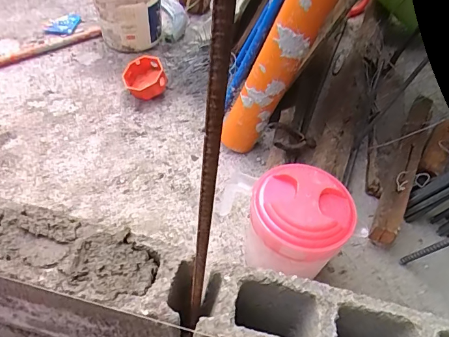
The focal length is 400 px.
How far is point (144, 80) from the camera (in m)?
0.993
